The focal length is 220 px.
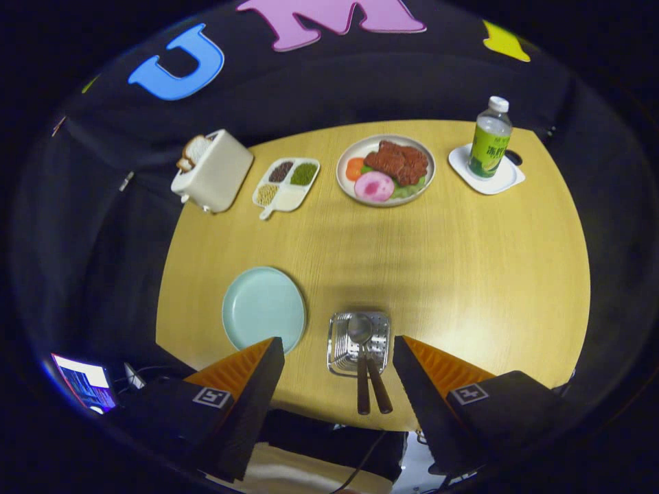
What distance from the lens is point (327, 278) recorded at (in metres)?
0.409

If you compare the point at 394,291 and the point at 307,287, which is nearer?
the point at 394,291

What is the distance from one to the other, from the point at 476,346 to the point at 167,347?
33.00 inches

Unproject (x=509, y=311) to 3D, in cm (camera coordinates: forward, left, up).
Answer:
(26.8, -29.7, -12.0)

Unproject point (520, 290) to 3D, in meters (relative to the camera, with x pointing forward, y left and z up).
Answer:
(0.271, -0.322, -0.081)

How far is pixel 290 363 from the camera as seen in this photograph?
37.3 centimetres

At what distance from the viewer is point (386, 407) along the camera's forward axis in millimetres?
127

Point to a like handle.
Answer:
(377, 387)

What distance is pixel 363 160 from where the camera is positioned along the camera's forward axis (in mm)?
455

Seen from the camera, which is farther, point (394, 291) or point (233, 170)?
point (233, 170)

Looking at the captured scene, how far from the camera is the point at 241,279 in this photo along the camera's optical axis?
1.497 ft

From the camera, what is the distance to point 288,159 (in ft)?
1.824

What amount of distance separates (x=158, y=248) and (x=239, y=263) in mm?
757

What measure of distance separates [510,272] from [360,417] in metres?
0.399

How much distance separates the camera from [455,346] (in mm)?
286

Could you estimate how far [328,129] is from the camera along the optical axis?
1.877 ft

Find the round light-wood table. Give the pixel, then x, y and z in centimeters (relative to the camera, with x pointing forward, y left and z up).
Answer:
(478, 274), at (31.2, -24.7, -5.1)

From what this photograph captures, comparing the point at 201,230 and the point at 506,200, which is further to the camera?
the point at 201,230
